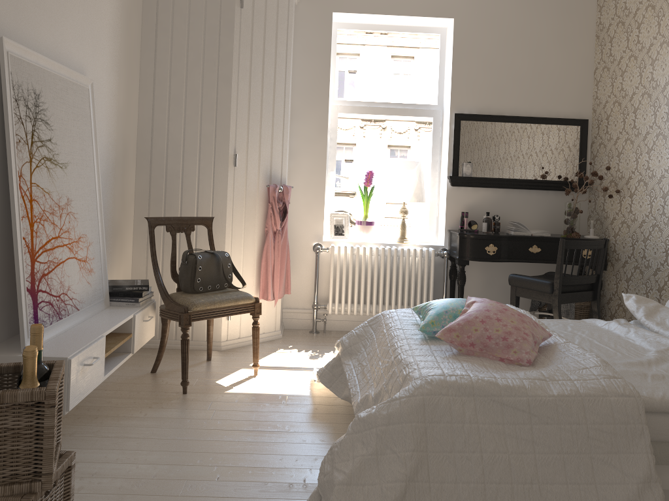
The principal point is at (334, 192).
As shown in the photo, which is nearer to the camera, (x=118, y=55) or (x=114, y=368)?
(x=114, y=368)

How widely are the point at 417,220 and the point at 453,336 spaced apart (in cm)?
265

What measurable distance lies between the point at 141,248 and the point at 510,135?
113 inches

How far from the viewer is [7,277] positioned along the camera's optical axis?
2.27 m

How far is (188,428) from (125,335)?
0.55 meters

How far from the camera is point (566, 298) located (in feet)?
11.7

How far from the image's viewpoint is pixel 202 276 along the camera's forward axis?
10.5 ft

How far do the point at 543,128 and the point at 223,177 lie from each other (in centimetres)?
251

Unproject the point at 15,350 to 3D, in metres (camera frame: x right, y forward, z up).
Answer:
(-1.19, 2.15, -0.59)

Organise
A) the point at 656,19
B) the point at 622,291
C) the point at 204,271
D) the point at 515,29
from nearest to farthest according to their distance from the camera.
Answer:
1. the point at 204,271
2. the point at 656,19
3. the point at 622,291
4. the point at 515,29

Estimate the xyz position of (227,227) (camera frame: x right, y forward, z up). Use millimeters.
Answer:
(-713, 3825, -231)

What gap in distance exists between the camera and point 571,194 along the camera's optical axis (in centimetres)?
443

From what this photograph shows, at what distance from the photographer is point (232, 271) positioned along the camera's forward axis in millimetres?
3466

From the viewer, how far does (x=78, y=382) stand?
7.13 feet

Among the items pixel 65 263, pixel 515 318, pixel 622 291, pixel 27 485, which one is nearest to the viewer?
pixel 27 485

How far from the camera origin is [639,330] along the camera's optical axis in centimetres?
258

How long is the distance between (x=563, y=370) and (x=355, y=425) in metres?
0.73

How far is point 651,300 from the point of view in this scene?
286cm

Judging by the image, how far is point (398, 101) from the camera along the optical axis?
15.7 feet

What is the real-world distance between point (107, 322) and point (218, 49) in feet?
6.46

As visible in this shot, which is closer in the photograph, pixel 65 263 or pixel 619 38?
pixel 65 263

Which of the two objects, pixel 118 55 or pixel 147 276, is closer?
pixel 118 55

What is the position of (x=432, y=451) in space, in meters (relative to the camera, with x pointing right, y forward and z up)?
(0.29, 1.71, -0.77)
